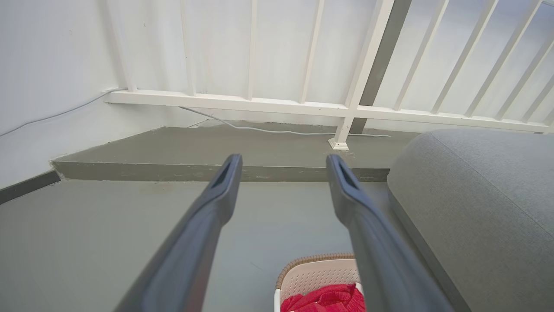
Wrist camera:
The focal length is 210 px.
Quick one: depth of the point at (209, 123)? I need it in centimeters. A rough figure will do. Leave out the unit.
94
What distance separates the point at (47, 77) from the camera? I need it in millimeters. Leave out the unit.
526
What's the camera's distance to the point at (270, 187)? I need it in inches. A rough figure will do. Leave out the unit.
30
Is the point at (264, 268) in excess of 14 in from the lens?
Yes
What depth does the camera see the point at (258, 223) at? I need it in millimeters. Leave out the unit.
641
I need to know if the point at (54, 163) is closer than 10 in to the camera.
No
